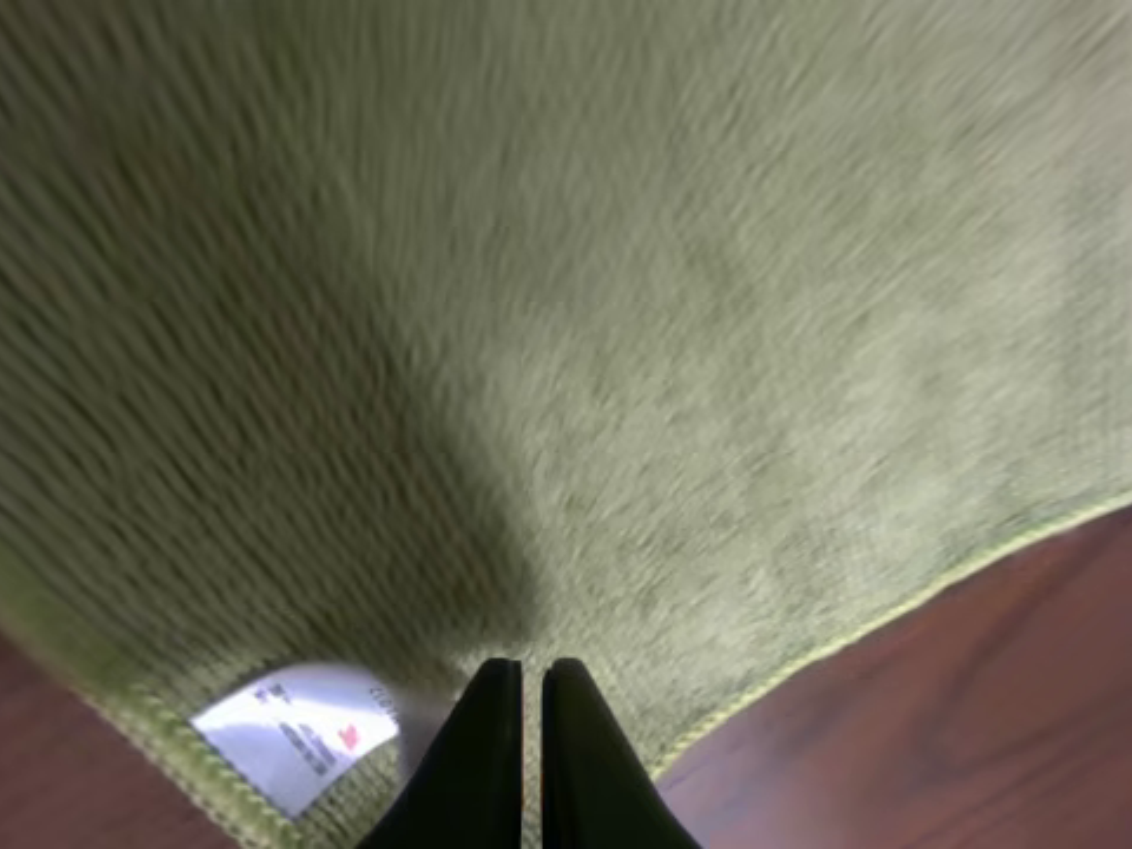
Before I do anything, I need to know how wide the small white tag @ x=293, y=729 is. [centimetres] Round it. 2 centimetres
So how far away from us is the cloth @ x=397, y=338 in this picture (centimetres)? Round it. 8 centimetres
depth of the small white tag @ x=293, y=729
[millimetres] 103 millimetres
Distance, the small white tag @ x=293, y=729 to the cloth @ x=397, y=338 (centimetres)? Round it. 6 centimetres
